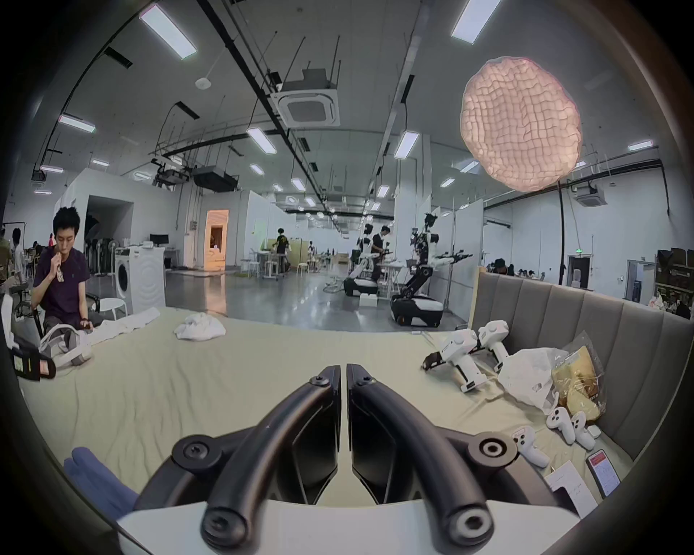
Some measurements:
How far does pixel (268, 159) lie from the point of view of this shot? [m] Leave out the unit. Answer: 6.33
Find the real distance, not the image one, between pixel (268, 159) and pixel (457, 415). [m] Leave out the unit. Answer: 8.18
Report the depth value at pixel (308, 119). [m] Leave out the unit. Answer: 2.90
